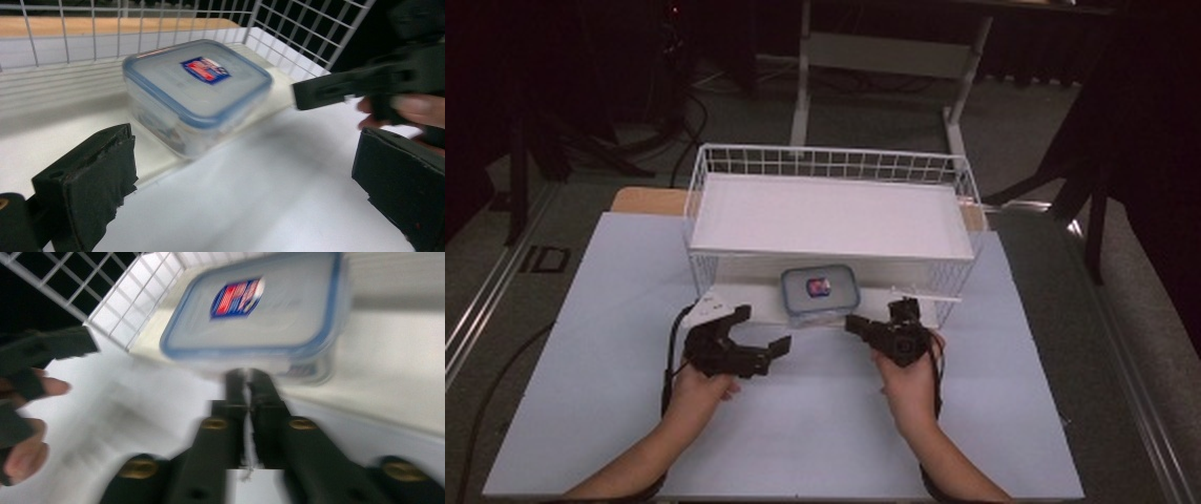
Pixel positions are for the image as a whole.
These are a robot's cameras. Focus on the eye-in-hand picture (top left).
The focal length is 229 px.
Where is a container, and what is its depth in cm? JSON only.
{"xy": [196, 95], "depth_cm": 17.2}
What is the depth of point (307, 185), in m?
0.23
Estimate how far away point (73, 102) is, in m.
0.20
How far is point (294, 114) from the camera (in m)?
0.32
